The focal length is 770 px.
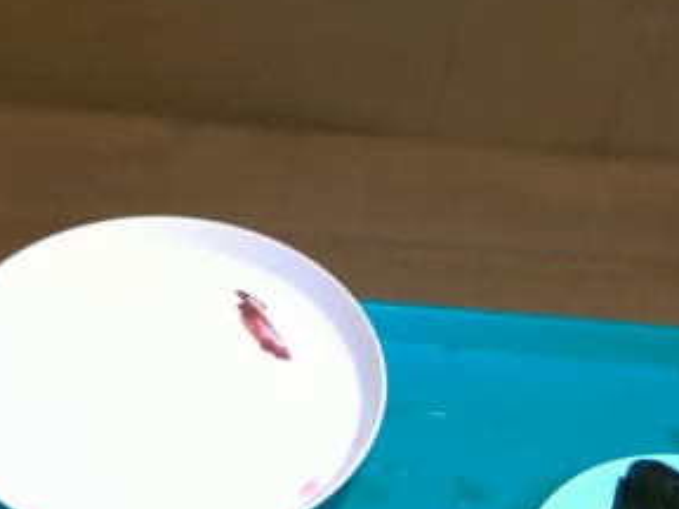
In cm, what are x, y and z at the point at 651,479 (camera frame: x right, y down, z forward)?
(3.6, 2.6, 9.5)

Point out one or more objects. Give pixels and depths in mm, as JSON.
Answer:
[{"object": "white plate", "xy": [161, 382], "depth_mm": 334}]

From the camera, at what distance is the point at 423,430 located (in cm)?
34.2

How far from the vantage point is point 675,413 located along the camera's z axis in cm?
37.7

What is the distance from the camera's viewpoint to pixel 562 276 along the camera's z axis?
18.52 inches

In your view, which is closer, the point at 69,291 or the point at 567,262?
the point at 69,291

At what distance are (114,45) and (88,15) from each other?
0.097 ft

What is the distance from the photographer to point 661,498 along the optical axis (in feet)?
0.304

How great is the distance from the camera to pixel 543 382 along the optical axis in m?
0.381

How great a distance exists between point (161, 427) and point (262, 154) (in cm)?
28.8

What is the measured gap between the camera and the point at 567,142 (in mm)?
647

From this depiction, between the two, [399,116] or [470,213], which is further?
[399,116]

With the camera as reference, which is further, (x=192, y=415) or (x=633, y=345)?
(x=633, y=345)

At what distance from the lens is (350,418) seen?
1.061 feet

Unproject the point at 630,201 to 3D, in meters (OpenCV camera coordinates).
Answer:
(0.204, -0.038, 0.571)

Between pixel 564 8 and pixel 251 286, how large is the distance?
35.0cm

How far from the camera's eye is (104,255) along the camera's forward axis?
1.222ft
